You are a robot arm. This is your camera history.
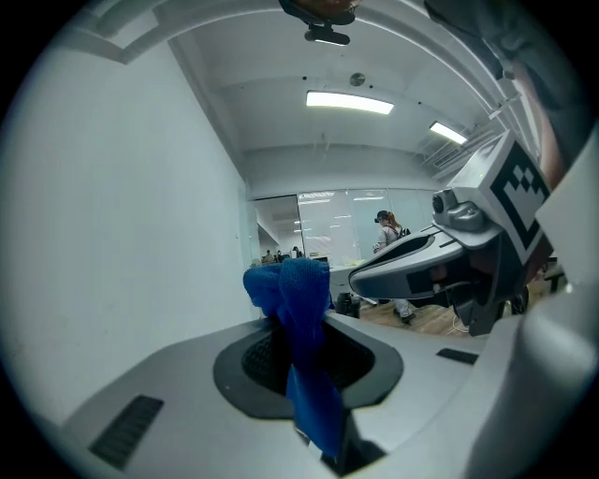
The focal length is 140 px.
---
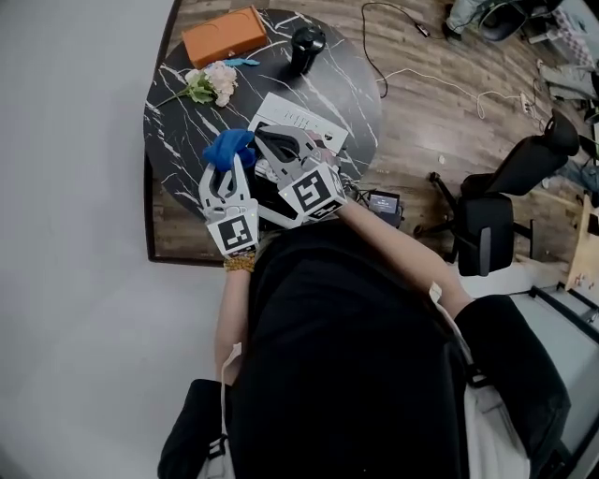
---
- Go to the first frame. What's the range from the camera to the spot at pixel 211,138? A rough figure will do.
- 1.2 m
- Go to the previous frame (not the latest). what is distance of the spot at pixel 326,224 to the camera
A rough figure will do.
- 3.0 m
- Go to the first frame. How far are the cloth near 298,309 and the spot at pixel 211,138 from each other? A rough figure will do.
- 2.0 m
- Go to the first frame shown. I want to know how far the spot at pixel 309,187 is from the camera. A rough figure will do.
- 2.9 m
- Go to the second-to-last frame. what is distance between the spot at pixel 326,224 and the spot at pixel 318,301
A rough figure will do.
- 3.0 m
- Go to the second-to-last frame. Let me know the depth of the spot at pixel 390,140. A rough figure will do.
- 2.7 m
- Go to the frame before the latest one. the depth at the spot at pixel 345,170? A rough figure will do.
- 3.0 m
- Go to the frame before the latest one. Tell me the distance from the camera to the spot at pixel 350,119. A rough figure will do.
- 2.2 m
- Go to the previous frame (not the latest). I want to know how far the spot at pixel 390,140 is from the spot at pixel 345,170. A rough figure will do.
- 1.4 m
